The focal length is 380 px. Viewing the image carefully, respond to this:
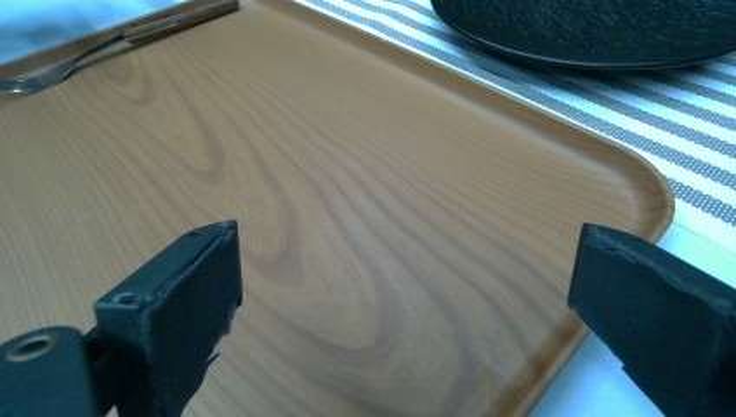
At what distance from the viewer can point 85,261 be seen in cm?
16.5

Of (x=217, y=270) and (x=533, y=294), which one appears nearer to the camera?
(x=217, y=270)

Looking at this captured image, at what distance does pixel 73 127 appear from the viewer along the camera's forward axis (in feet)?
0.76

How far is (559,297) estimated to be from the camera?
5.43 inches

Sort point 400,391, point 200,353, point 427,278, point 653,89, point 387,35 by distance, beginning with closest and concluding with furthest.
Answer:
point 200,353
point 400,391
point 427,278
point 653,89
point 387,35

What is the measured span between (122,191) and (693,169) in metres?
0.28

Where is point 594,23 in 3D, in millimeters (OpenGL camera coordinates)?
(162, 131, -266)

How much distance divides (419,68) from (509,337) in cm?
17.4

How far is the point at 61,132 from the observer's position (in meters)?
0.23

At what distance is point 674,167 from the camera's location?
0.18 metres

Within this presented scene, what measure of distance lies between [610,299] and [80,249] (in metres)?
0.20

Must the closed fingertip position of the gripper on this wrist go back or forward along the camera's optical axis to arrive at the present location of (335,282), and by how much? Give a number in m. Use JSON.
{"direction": "forward", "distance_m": 0.037}

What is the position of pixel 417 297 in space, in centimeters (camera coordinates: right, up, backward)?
(1.9, -3.4, -14.3)

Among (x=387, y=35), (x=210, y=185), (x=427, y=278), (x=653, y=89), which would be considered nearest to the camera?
(x=427, y=278)

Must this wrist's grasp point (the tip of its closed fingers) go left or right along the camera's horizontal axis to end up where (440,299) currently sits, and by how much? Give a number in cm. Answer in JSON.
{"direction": "right", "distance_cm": 1.8}

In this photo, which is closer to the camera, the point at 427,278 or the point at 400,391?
the point at 400,391

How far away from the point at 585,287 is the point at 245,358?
109mm

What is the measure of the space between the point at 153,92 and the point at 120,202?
101 mm

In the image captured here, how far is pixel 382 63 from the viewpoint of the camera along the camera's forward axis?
25.5cm

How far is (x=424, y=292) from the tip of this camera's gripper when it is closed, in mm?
43

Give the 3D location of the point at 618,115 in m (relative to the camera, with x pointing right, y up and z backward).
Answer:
(0.141, 0.052, -0.210)

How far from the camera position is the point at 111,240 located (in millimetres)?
172

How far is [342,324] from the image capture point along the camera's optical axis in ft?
0.45

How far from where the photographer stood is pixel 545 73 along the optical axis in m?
0.24

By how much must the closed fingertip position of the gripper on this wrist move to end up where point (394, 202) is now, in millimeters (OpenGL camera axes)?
(4, 9, -62)

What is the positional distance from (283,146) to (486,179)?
0.11 meters

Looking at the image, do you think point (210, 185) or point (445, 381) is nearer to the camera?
point (445, 381)
